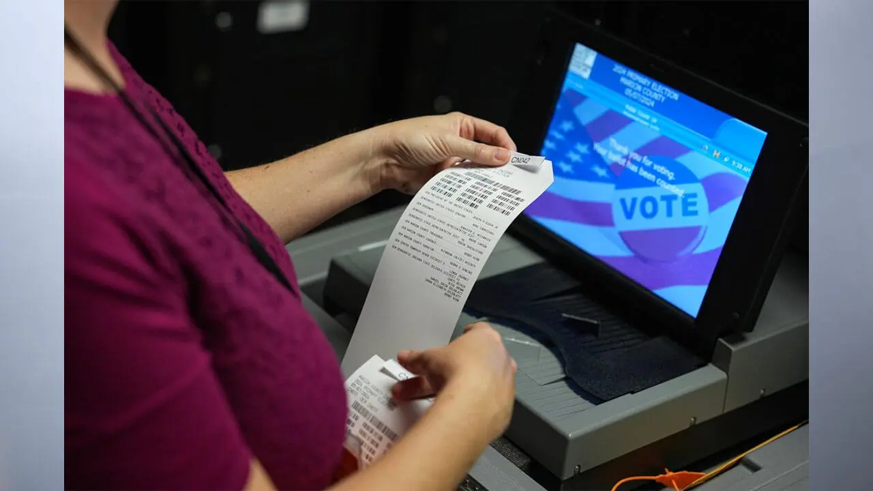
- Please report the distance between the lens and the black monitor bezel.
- Roughly 1.58m from the viewpoint.
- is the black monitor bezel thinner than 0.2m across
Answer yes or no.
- no
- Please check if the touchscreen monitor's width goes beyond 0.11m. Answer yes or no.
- yes
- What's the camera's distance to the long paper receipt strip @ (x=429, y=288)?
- Maybe 1.53m.
